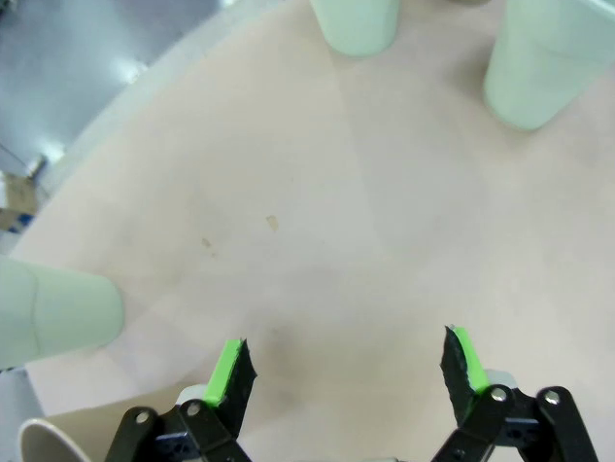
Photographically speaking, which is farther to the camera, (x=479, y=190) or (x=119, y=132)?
(x=119, y=132)

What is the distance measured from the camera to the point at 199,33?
145.0 cm

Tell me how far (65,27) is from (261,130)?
8.709 ft

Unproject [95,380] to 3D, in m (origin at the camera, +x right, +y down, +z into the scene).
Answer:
(-0.216, 0.151, 0.291)

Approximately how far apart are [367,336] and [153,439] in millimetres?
191

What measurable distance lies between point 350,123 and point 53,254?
0.341m

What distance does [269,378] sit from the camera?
26.0cm

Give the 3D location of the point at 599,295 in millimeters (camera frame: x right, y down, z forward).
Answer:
(239, 51, 214)

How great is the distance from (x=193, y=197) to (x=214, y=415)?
23.2cm

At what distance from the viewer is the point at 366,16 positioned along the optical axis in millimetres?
222

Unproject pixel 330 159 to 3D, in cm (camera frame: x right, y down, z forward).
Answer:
(1.8, -5.6, 27.3)

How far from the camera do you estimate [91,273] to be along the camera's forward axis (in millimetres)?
307

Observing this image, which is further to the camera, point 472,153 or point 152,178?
point 152,178

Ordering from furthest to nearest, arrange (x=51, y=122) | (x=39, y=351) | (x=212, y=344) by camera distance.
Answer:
(x=51, y=122) > (x=212, y=344) > (x=39, y=351)

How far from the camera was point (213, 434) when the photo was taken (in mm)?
81

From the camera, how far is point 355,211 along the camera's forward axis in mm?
264

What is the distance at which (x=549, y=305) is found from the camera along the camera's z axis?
224 mm

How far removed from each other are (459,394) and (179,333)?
241 mm

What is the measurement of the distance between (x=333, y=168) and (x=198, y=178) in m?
0.117

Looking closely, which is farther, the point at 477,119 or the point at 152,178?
the point at 152,178

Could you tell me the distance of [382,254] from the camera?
0.840ft

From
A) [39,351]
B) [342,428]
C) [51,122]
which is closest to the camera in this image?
[39,351]

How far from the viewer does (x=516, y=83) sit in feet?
0.641
